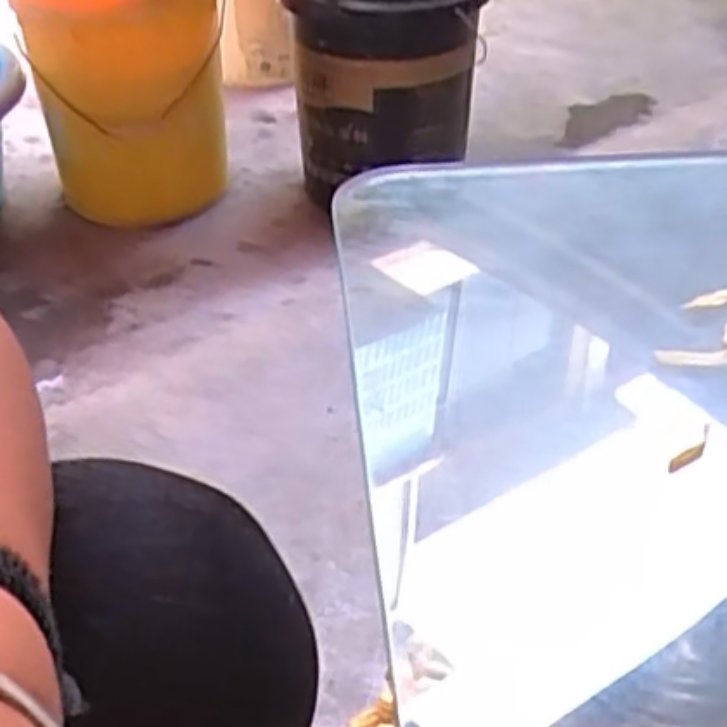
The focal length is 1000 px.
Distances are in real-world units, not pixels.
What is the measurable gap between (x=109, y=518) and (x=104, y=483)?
0.071 ft

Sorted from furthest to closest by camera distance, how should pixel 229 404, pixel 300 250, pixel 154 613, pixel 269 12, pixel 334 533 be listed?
1. pixel 269 12
2. pixel 300 250
3. pixel 229 404
4. pixel 334 533
5. pixel 154 613

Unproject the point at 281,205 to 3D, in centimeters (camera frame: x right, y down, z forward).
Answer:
(-12.5, -24.0, 153.1)

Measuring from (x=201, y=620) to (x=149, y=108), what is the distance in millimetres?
1082

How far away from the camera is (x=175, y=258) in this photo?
1427 millimetres

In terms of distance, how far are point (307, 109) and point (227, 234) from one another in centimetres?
24.4

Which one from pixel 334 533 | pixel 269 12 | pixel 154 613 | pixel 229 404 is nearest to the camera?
pixel 154 613

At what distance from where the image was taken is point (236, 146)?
1.681 m

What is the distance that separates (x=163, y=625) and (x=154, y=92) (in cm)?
107.5

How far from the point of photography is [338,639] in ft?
2.769

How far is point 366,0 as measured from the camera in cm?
128.9

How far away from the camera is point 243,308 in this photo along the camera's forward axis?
125.7 cm

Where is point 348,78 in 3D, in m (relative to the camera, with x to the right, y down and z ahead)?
(-0.020, -0.376, 1.338)

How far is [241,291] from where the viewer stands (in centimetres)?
132.2

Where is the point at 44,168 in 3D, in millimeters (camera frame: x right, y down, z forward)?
(-498, -303, 1572)

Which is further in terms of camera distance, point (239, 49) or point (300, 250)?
point (239, 49)

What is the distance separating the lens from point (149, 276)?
138.6cm

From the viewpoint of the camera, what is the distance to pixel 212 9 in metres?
1.283

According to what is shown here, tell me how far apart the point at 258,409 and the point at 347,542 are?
0.204 meters

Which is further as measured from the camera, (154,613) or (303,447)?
(303,447)

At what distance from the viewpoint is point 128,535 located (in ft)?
1.028

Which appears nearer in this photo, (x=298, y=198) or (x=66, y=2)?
(x=66, y=2)

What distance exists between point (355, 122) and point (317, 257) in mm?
203
